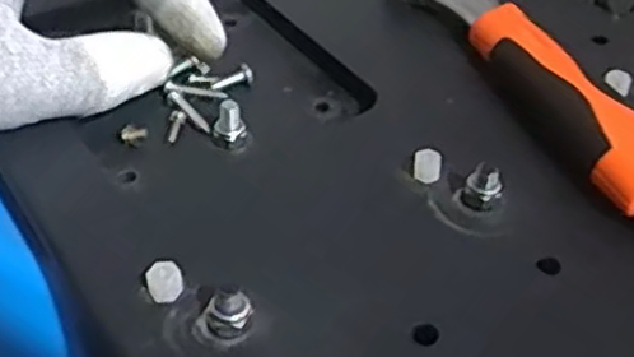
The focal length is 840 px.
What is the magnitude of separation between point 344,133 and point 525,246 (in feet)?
0.230

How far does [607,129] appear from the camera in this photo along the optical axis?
9.31 inches

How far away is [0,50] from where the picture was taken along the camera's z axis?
0.233 meters

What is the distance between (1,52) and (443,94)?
0.444ft

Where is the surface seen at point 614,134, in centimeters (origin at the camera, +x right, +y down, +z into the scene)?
(8.4, -1.2, 23.5)

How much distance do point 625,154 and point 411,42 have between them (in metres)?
0.096

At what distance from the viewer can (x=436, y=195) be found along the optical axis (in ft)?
0.776

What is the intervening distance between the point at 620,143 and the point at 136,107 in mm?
150

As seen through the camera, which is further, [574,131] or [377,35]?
[377,35]

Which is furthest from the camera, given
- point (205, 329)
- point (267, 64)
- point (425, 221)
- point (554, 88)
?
point (267, 64)

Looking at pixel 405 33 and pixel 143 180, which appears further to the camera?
pixel 405 33

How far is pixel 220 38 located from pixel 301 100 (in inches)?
1.31

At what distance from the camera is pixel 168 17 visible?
0.267 metres

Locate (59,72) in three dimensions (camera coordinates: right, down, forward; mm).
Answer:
(-74, -30, 241)

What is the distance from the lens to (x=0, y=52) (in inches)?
9.17

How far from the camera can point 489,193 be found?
0.750ft

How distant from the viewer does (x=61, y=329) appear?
240mm

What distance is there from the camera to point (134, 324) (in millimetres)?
198

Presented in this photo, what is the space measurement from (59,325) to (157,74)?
0.083 m

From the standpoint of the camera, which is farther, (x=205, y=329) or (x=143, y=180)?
(x=143, y=180)

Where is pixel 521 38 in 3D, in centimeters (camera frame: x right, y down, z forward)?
(6.7, -4.6, 27.4)

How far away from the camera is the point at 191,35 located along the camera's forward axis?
27.1 centimetres

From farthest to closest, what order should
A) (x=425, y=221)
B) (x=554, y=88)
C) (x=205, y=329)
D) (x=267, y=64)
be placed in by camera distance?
(x=267, y=64) → (x=554, y=88) → (x=425, y=221) → (x=205, y=329)
